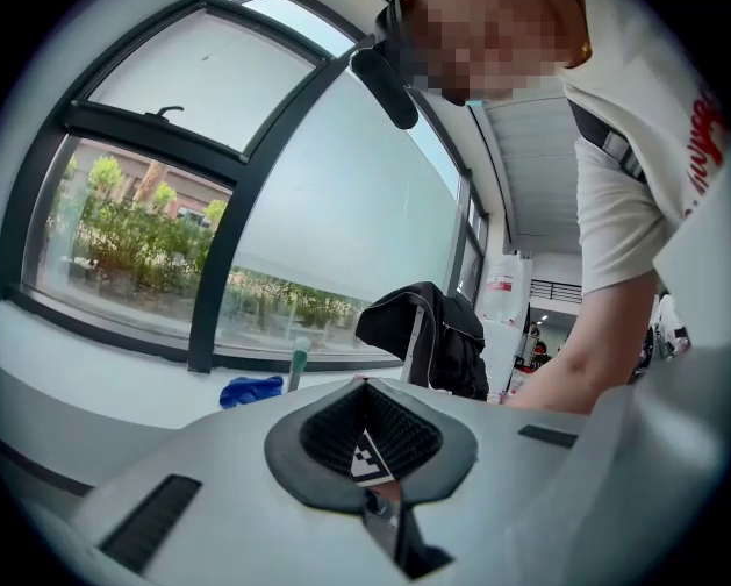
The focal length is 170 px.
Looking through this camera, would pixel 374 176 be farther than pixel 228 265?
Yes

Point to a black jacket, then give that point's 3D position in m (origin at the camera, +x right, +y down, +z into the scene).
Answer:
[428,334], at (0.165, 0.109, 0.441)

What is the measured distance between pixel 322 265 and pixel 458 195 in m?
1.860

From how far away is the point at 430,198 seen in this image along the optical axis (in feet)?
4.316

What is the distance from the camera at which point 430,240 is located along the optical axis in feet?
4.530

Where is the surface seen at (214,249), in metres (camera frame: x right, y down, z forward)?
(-0.445, -0.128, 0.413)

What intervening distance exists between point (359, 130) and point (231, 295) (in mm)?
1045

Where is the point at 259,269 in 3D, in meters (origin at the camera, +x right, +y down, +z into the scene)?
(-0.401, -0.090, 0.602)

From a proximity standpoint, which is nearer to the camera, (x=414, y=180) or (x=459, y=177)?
(x=414, y=180)

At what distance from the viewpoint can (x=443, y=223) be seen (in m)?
1.505

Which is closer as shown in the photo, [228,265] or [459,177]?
[228,265]

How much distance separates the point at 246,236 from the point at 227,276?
0.601 ft

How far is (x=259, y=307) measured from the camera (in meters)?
0.625

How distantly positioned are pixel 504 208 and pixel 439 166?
1.920 metres

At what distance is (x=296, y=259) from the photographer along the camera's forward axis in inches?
27.40

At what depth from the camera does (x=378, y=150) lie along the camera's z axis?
0.874m

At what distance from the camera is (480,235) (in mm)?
2365

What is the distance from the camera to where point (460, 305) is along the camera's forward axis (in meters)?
0.564
